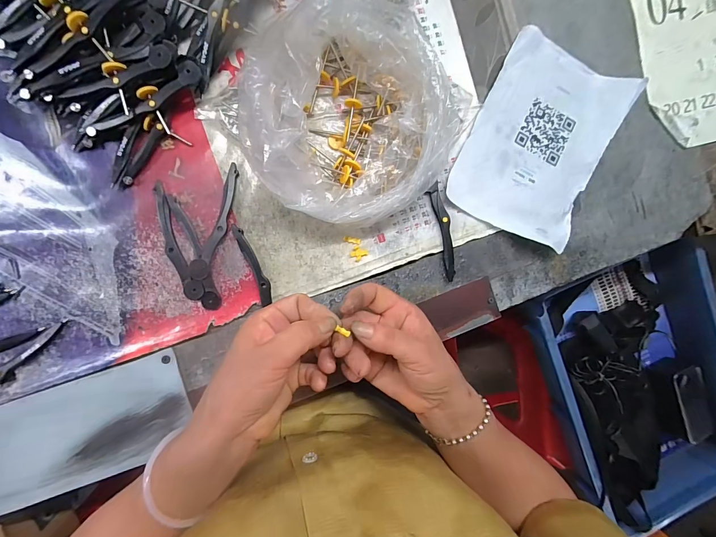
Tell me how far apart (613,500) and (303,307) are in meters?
0.592

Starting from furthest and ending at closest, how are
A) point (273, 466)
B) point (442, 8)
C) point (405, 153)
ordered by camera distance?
point (442, 8) > point (405, 153) > point (273, 466)

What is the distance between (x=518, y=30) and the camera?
357 mm

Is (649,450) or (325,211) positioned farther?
(649,450)

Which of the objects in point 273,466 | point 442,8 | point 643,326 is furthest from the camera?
point 643,326

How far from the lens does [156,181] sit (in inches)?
12.15

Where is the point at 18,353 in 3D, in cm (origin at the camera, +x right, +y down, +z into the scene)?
(-29.9, 7.5, 29.4)

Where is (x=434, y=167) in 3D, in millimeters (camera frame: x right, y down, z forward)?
(69, -91, 302)

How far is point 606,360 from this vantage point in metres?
0.544

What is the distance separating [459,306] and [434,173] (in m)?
0.165

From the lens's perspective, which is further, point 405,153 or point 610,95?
point 610,95

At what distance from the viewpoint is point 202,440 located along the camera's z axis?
215mm

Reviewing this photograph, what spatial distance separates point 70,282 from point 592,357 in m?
0.704

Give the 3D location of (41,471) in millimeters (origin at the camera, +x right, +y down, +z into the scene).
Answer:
(-284, 182, 300)

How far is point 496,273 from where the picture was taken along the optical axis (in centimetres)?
36.8

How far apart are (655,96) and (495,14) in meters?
0.213

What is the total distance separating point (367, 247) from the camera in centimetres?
34.3

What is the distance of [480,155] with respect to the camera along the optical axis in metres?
0.354

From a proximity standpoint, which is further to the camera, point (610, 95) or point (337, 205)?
point (610, 95)

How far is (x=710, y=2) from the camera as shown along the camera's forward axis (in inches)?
15.19

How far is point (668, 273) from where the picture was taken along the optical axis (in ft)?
1.843

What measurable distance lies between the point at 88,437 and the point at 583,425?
61.8cm

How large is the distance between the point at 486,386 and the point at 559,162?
79.7 centimetres
